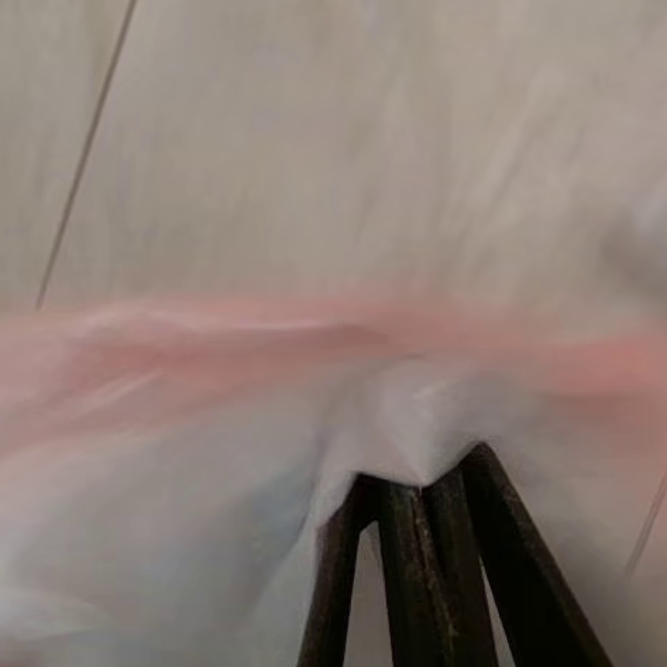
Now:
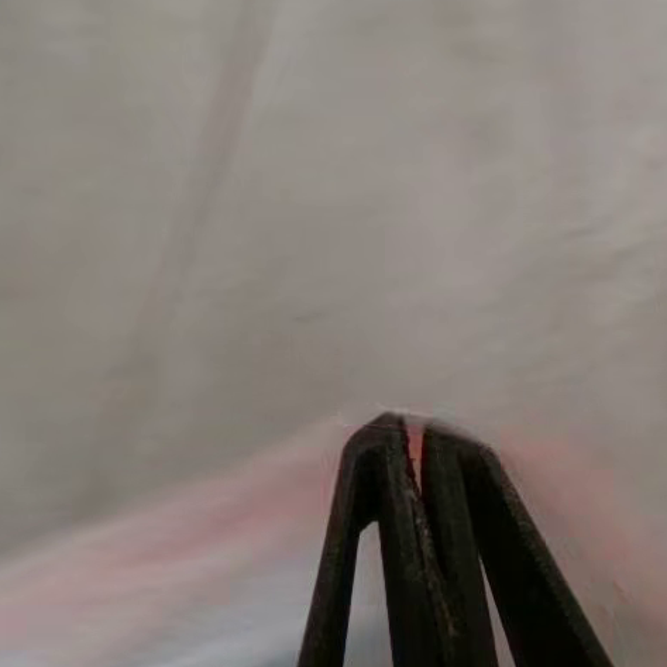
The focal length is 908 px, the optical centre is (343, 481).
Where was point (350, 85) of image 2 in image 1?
[216, 82]
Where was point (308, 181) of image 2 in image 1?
[176, 179]
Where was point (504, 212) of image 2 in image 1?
[373, 207]
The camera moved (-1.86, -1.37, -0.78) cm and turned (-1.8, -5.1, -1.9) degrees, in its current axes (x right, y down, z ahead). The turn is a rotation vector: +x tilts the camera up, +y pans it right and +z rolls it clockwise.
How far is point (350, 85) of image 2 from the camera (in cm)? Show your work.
Same point in image 1: (216, 82)
Lens distortion: small
With the camera's turn undone = (216, 82) rotated by (1.8, 5.1, 1.9) degrees = (310, 48)
Parallax in x = 310 - 350 = -40 px
Pixels from centre = 310 - 343 = -33 px
Depth = (focal length * move right - pixels from centre * move ahead) / parallax = (908 * (-1.86) - (-33) * (-0.78)) / (-40) = (-1688.88 - 25.74) / (-40) = -1714.62 / (-40) = 42.9 cm
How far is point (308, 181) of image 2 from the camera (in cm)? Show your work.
Same point in image 1: (176, 179)
Lens distortion: small
With the camera's turn undone = (176, 179) rotated by (1.8, 5.1, 1.9) degrees = (268, 147)
Parallax in x = 268 - 308 = -40 px
Pixels from centre = 268 - 343 = -75 px
Depth = (focal length * move right - pixels from centre * move ahead) / parallax = (908 * (-1.86) - (-75) * (-0.78)) / (-40) = (-1688.88 - 58.5) / (-40) = -1747.38 / (-40) = 43.7 cm
